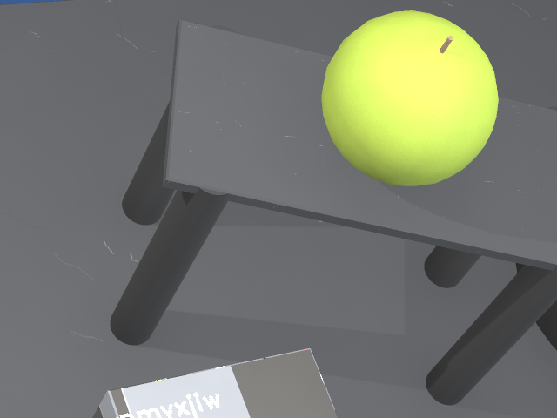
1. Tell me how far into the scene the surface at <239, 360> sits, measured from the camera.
93.8 cm
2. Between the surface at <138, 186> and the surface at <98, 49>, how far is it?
11.9 cm
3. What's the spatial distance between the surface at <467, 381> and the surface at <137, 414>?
28.2 cm
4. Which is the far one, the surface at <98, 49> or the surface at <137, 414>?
The surface at <98, 49>
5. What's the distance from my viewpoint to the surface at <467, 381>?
94.3 cm
